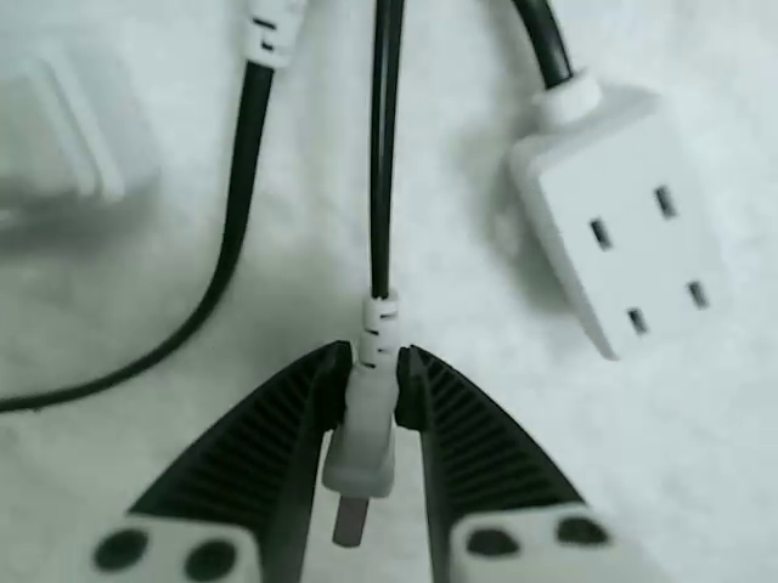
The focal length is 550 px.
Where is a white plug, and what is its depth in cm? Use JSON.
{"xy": [612, 194], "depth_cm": 9.7}
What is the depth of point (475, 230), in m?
0.123
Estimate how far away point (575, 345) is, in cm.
13.8
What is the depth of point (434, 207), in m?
0.120
